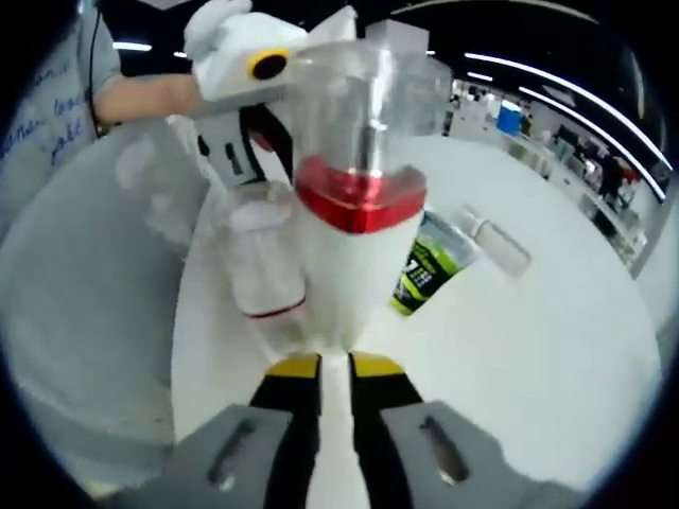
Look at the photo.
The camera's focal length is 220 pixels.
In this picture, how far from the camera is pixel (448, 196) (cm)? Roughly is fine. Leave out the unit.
33

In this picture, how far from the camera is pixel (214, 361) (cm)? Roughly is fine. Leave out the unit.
14

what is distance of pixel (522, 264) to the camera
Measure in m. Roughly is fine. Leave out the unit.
0.20

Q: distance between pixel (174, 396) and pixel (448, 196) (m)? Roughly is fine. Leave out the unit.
0.43

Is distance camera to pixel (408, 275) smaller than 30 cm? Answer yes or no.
yes

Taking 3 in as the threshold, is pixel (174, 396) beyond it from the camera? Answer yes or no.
yes

